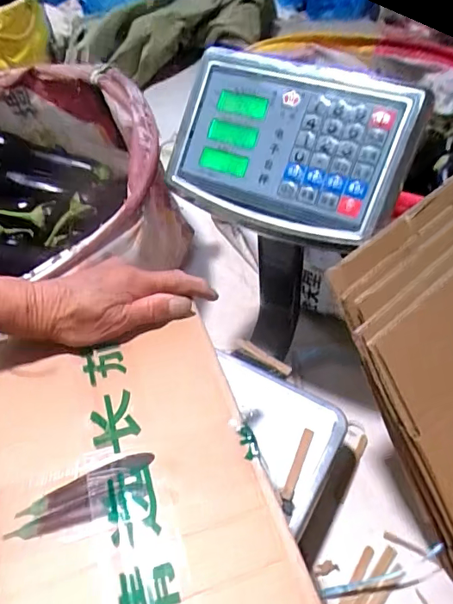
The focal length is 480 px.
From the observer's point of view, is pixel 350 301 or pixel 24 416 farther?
pixel 350 301

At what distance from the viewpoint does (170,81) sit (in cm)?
130.7

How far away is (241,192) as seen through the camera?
0.493 meters

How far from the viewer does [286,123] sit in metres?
0.463

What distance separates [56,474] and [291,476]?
0.906ft

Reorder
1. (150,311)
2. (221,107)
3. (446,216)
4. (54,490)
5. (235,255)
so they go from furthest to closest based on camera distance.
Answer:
(235,255) → (221,107) → (446,216) → (150,311) → (54,490)

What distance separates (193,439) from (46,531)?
10.7 cm

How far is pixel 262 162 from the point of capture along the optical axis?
0.486m

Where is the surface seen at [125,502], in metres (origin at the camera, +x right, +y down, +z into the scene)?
(-0.064, 0.128, 0.306)

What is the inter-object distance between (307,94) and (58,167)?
0.572m

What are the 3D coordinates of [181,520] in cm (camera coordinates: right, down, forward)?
(-2.8, 13.7, 30.2)

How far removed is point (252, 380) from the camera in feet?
1.982

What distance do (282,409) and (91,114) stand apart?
569 millimetres

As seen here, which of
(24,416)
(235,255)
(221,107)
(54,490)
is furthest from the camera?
(235,255)

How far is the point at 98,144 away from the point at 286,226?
52.3 centimetres

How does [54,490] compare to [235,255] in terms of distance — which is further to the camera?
[235,255]

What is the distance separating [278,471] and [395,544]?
17.1 cm

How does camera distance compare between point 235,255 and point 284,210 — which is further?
point 235,255

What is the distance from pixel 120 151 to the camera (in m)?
0.848

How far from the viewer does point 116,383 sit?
363mm

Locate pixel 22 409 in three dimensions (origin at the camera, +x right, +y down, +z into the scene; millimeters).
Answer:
(-152, 80, 360)

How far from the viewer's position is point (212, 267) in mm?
886

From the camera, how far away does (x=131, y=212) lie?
591 mm
